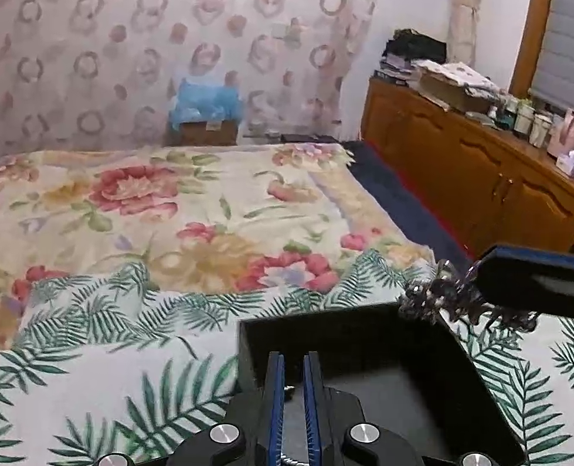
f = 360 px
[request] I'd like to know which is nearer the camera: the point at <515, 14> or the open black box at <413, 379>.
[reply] The open black box at <413, 379>.
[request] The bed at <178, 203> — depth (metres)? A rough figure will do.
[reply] 0.95 m.
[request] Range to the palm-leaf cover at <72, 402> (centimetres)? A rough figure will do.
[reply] 18 cm.
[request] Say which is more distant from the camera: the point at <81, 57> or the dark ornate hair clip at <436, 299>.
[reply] The point at <81, 57>.
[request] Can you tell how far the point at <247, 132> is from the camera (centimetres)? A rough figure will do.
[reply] 204 cm.
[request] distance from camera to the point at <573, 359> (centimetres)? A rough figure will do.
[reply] 26 cm.
